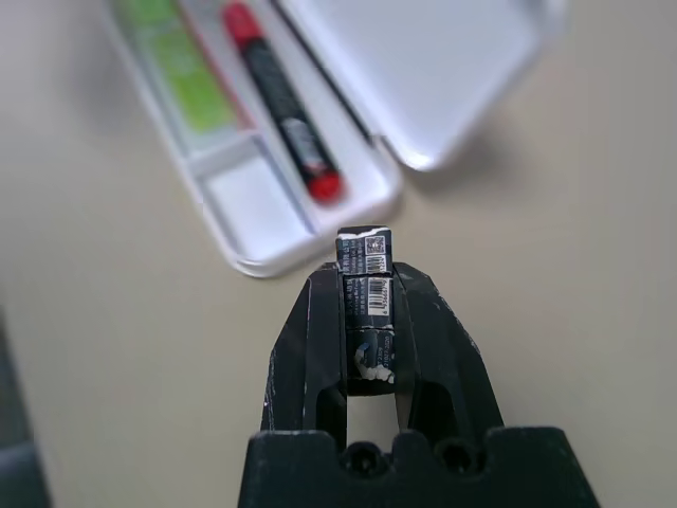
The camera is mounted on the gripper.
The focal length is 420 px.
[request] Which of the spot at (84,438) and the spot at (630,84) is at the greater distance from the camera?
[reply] The spot at (630,84).
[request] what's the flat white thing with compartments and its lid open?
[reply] an open white case
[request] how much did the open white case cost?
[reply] can't tell from the photo
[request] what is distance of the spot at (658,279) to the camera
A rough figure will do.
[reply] 19 cm.
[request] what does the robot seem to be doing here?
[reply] It's holding a small dark block with printed labels near an open white case, maybe to put it in.
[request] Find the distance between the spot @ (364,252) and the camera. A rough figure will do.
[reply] 11 cm.
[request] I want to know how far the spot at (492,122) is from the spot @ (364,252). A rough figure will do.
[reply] 15 cm.
